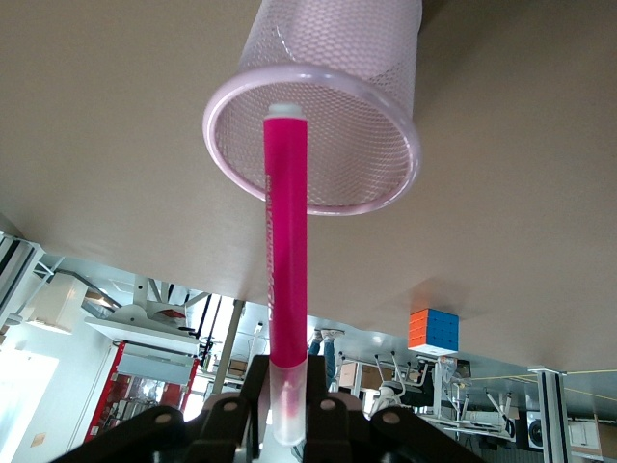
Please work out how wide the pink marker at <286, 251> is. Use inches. Somewhere near 0.5 in.
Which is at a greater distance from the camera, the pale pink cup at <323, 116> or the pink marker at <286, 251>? Farther: the pale pink cup
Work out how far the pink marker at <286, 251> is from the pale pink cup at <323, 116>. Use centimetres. About 9.2 cm apart.
